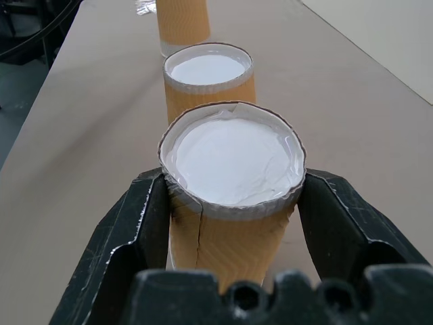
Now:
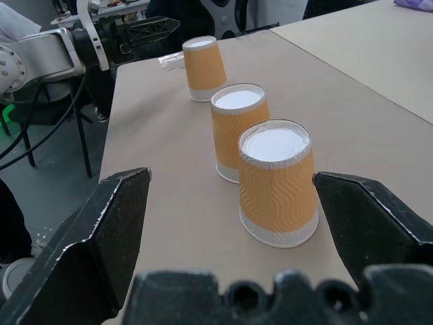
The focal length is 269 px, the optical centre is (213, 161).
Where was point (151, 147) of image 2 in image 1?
[93, 116]
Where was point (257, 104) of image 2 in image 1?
[238, 81]
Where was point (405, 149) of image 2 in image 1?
out of view
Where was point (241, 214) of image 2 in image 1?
hidden
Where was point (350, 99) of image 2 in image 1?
[365, 85]
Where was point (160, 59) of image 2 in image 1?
out of view
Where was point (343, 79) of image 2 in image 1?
[358, 56]
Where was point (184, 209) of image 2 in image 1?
hidden
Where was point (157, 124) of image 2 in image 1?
[111, 84]
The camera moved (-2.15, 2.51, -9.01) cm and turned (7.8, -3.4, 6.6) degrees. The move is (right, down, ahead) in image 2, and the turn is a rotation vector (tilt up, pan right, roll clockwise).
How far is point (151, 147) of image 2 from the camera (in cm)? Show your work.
Same point in image 1: (93, 116)
Lens distortion: small
Corrected for the turn = (93, 116) rotated by (-7.8, 3.4, -6.6) degrees = (111, 166)
Shift in x = 111 - 151 = -40 px
Pixels from centre = 111 - 213 = -102 px
Depth = (focal length × move right - pixels from centre × move ahead) / shift = (269 × (-2.15) - (-102) × (-9.01)) / (-40) = (-578.35 - 919.02) / (-40) = -1497.37 / (-40) = 37.4 cm
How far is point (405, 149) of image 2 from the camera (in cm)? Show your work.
Same point in image 1: out of view, so can't triangulate
Depth by eye ≈ 28.2 cm
